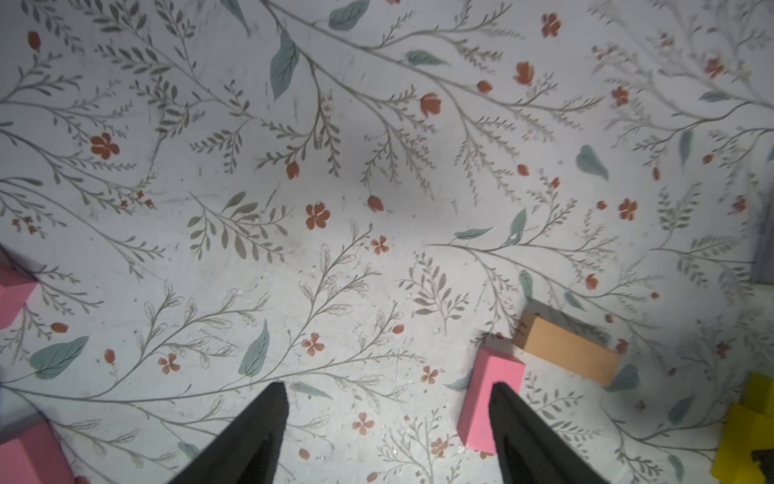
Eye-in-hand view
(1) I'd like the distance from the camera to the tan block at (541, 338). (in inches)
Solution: Roughly 7.3 inches from the viewpoint.
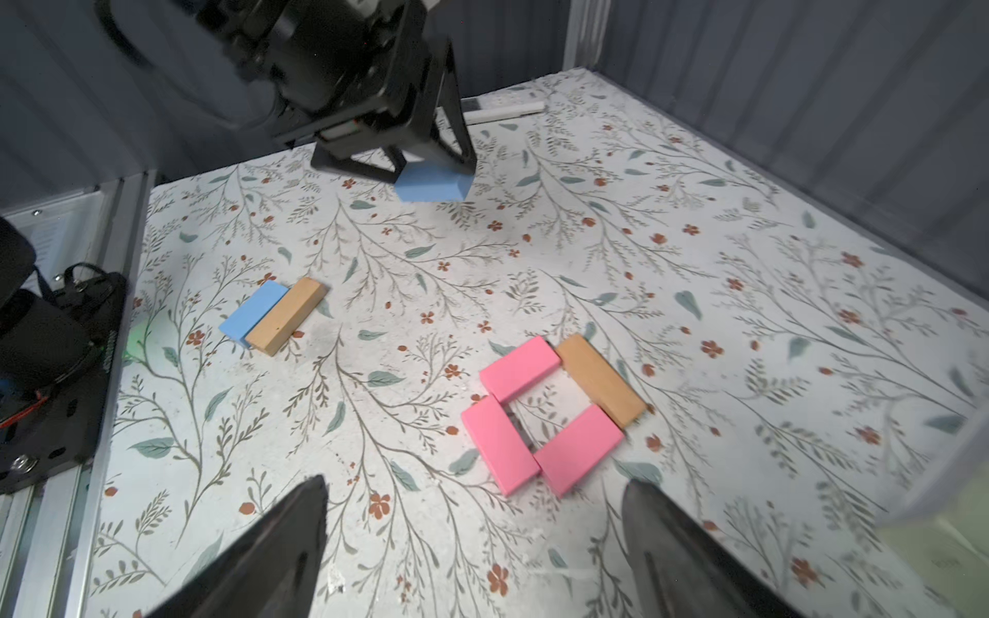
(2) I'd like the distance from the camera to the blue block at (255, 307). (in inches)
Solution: Roughly 12.7 inches from the viewpoint.
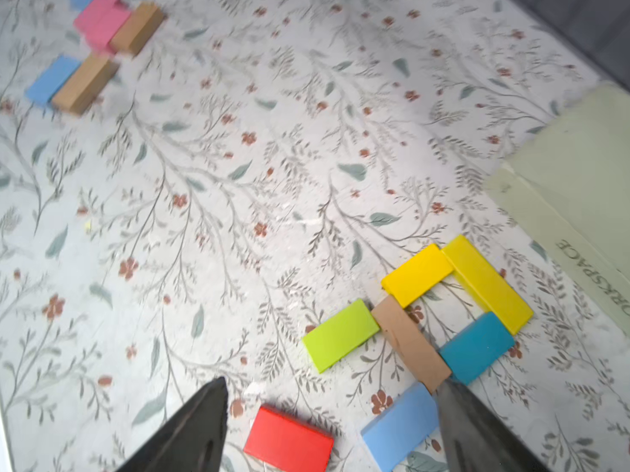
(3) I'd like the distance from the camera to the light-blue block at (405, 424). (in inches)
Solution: Roughly 8.6 inches from the viewpoint.
